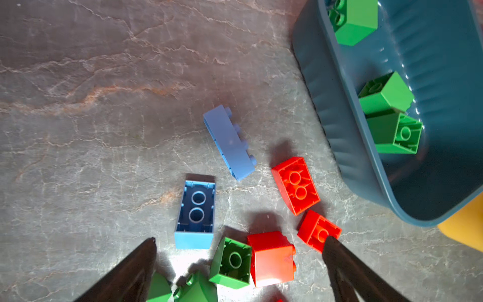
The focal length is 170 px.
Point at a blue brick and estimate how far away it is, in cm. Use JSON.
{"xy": [240, 162], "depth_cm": 15.4}
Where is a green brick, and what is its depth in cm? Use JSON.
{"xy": [232, 259], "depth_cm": 17.0}
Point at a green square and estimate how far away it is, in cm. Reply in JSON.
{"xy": [385, 93], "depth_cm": 18.1}
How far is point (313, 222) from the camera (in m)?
0.18
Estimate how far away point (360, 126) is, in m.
0.14
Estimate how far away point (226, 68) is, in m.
0.18
